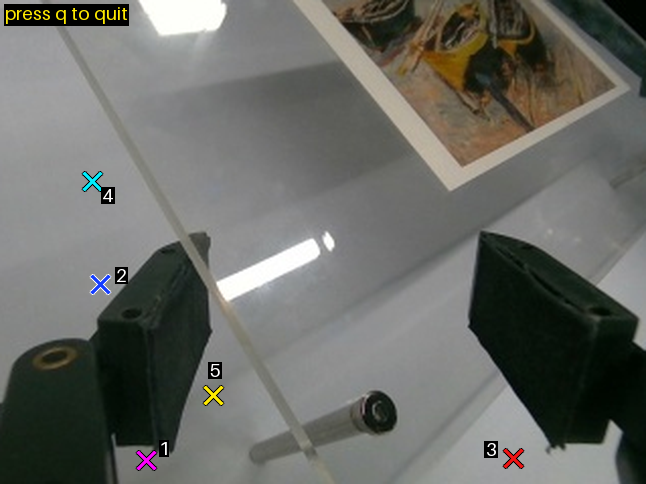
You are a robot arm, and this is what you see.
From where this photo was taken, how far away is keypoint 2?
0.141 m
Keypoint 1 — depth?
0.114 m
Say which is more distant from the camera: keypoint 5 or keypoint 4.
keypoint 4
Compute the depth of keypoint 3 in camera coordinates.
0.170 m
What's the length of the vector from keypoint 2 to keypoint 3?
0.163 m
